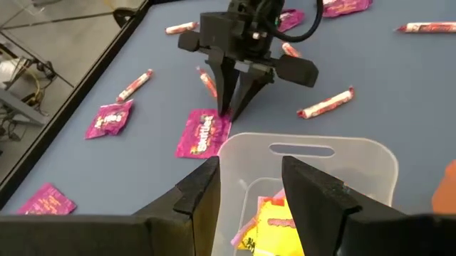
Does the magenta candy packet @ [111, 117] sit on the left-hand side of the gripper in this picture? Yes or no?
Yes.

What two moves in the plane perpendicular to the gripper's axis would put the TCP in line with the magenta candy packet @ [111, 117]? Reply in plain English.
Aligning the claw with the magenta candy packet @ [111, 117] in the gripper frame takes 216 mm to the left and 60 mm down.

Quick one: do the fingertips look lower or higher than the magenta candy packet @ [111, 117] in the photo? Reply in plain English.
In the photo, the fingertips appear lower than the magenta candy packet @ [111, 117].

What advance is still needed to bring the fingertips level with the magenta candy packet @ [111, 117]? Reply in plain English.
The forward offset of the magenta candy packet @ [111, 117] from the gripper's fingertips along the tool axis is 284 mm.

